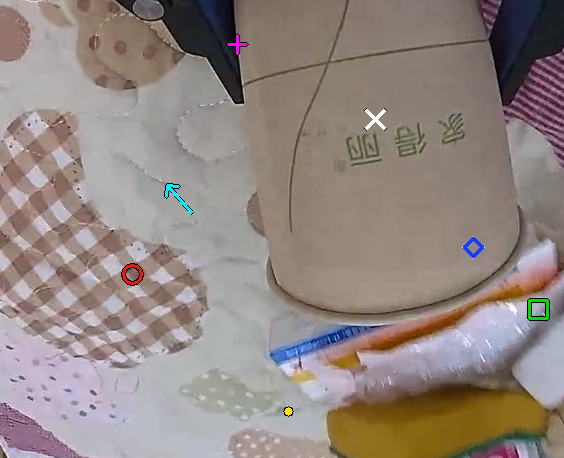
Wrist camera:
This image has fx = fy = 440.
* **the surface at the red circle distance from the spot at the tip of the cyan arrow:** 4.9 cm
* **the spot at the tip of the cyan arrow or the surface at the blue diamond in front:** the surface at the blue diamond
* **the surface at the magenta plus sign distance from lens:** 9.4 cm
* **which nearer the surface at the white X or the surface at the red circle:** the surface at the white X
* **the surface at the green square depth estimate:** 16.0 cm
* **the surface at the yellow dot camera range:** 24.8 cm
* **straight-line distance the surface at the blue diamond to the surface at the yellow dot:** 19.3 cm
